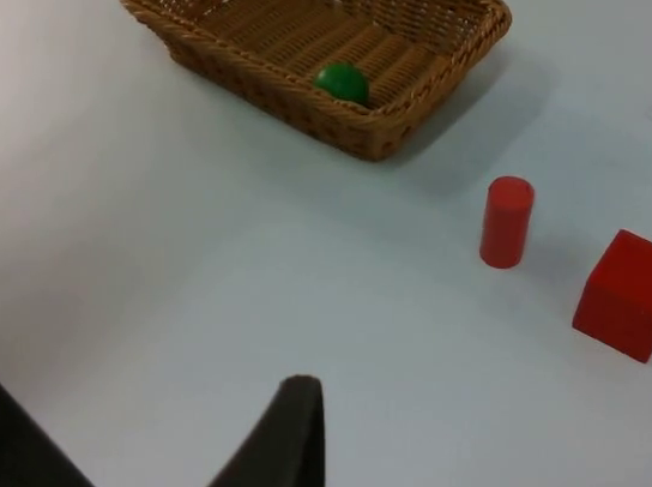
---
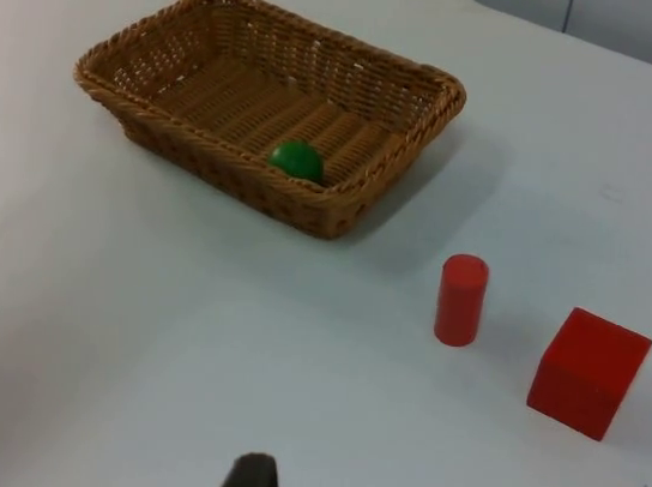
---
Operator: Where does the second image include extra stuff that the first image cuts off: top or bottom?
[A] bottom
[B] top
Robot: B
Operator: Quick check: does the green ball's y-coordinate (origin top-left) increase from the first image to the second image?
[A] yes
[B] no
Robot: A
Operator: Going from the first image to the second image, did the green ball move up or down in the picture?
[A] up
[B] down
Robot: B
